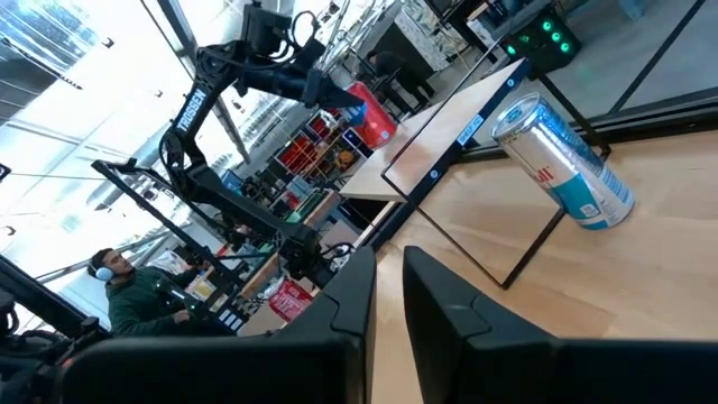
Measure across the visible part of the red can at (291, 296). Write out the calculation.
Physical span: about 6.5 cm
Edges: (277, 315), (301, 286)
Span in pixels = sqrt((301 - 277)^2 + (315 - 286)^2) = 38 px
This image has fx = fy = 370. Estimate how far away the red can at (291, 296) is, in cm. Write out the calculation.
Distance = focal length * physical span / span in pixels = 370 * 6.5 / 38 = 63.3 cm
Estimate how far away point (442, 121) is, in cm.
46.2
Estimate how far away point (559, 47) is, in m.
3.091
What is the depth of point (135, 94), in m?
3.316
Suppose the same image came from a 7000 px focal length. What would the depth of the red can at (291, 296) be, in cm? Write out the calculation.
Distance = focal length * physical span / span in pixels = 7000 * 6.5 / 38 = 1197.4 cm
